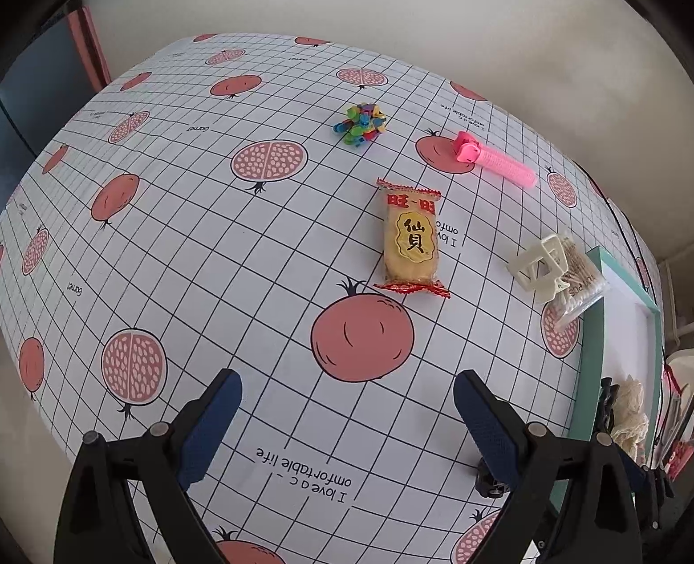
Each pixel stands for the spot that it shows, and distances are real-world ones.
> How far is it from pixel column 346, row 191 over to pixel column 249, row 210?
83 mm.
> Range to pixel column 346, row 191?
227 mm.
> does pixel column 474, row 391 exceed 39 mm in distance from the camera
Yes.
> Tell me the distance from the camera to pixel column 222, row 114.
256 mm.
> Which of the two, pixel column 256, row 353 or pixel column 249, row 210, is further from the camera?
Pixel column 249, row 210.
